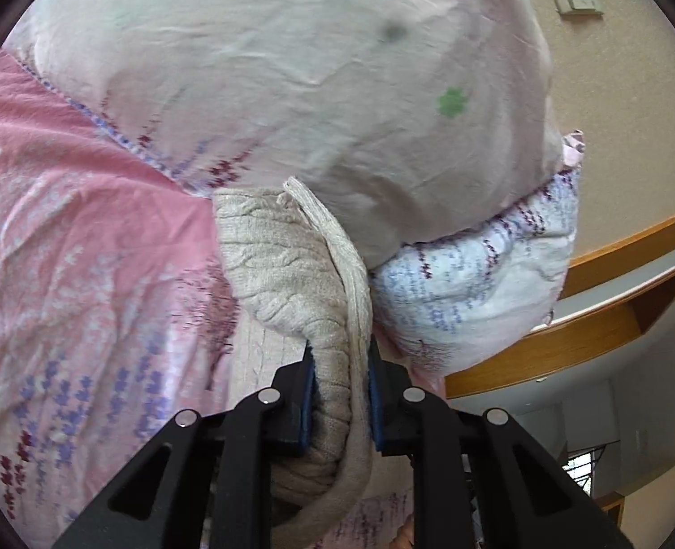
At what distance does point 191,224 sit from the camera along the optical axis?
199 millimetres

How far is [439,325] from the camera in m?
0.383

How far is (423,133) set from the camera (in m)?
0.156

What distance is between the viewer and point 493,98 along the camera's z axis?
0.144 metres

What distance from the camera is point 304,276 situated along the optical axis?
0.368 feet

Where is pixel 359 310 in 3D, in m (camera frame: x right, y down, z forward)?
(0.009, 0.015, 0.117)

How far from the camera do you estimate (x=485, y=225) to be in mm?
312

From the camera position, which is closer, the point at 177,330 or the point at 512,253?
the point at 177,330

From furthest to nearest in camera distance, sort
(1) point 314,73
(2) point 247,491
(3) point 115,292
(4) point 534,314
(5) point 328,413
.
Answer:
(4) point 534,314 → (3) point 115,292 → (1) point 314,73 → (5) point 328,413 → (2) point 247,491

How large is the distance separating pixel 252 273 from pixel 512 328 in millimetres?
490

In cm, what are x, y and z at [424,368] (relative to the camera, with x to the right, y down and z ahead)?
(16.6, 17.9, 48.7)

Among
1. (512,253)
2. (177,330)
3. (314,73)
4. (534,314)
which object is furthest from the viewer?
(534,314)

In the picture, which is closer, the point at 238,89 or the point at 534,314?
the point at 238,89

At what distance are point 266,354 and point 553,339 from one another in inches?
79.22

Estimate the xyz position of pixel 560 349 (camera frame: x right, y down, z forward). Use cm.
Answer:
(148.6, 49.5, 134.6)

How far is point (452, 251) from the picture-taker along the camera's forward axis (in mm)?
317

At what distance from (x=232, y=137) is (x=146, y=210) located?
0.092m

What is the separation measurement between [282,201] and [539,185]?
302 mm

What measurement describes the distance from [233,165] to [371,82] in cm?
10.1

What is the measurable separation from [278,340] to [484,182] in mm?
216

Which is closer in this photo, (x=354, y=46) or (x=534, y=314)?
(x=354, y=46)

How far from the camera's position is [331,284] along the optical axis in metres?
0.117

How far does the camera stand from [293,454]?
6.4 centimetres
